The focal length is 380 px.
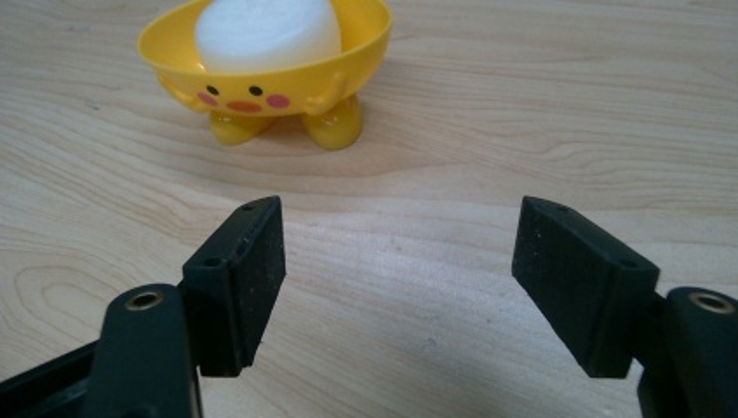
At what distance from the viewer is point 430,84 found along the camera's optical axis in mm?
218

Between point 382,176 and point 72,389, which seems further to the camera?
point 382,176

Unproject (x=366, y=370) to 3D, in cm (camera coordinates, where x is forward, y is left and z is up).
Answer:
(13.8, 0.0, -5.8)

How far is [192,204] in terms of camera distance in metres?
0.19

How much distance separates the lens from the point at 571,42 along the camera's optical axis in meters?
0.22

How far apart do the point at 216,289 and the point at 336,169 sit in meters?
0.13

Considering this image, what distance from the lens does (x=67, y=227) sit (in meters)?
0.20

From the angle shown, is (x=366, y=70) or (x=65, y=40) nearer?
(x=366, y=70)

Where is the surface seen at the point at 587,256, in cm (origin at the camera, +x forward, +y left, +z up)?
(7.8, -4.6, -1.0)

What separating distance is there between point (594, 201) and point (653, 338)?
107 millimetres

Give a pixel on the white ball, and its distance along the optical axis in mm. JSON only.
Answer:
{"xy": [265, 30], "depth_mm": 161}

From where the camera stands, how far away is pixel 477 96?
20.7cm

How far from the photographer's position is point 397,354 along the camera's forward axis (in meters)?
0.14

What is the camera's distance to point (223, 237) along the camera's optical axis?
0.270 ft

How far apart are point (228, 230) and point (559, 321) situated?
0.08 m

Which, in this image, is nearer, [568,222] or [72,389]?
[72,389]

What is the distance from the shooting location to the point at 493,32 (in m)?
0.24

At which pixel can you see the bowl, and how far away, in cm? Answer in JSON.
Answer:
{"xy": [268, 70], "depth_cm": 16.0}

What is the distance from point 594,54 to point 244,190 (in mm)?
208
